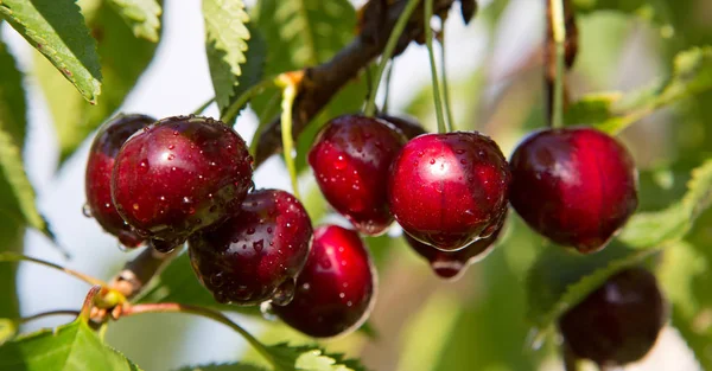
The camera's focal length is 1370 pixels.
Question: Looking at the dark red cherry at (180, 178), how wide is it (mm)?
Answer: ~24 mm.

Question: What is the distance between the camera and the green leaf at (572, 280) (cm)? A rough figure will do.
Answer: ~30 cm.

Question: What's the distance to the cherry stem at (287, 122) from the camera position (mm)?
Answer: ~267 mm.

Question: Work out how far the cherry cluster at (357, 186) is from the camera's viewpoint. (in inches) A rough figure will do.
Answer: ~10 in.

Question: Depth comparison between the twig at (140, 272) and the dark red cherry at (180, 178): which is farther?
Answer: The twig.

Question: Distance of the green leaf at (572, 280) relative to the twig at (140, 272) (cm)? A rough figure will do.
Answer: ~10 cm.

